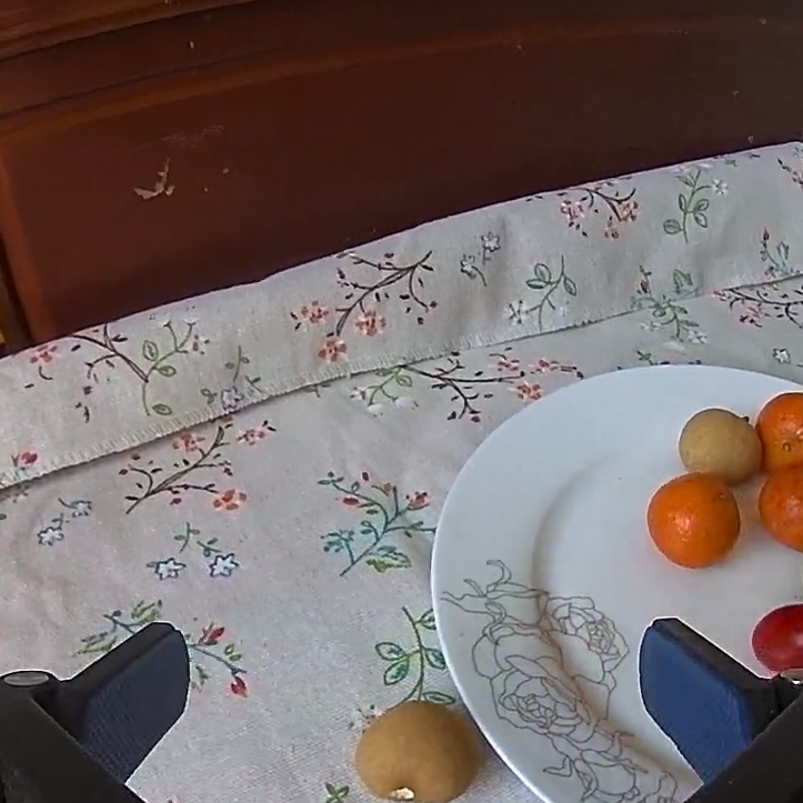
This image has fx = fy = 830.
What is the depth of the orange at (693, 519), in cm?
25.9
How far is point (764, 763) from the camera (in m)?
0.08
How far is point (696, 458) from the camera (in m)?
0.27
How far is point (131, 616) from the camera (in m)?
0.25
